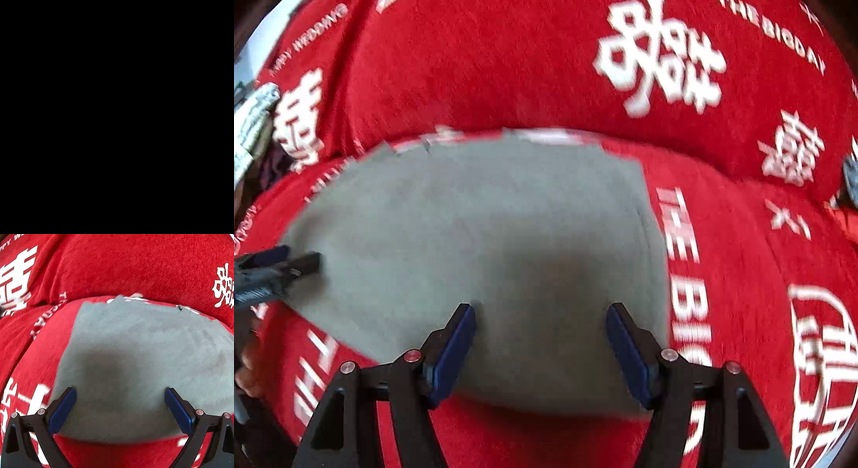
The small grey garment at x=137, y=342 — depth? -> Approximately 14.7 cm
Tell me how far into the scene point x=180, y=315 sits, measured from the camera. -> Approximately 24.4 cm
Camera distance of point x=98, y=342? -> Approximately 14.6 cm
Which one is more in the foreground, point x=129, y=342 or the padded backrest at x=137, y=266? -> Point x=129, y=342
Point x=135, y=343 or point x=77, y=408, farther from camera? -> Point x=135, y=343
